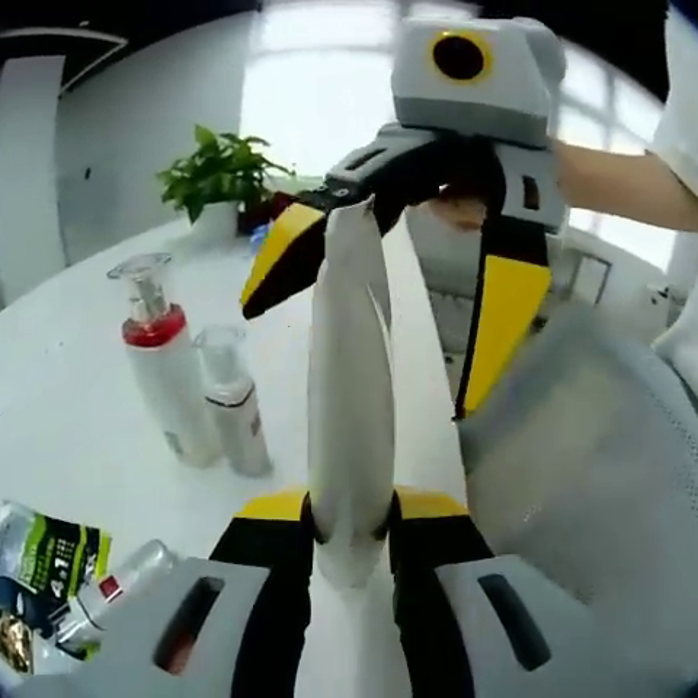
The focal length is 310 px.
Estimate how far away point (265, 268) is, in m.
0.112
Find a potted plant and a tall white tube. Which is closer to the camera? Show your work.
Potted plant: pixel (215, 185), depth: about 66.0 cm
Tall white tube: pixel (351, 406), depth: about 7.5 cm
Comparison: 7.5 < 66.0
Answer: tall white tube
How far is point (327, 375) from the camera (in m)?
0.074
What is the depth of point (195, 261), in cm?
68.6
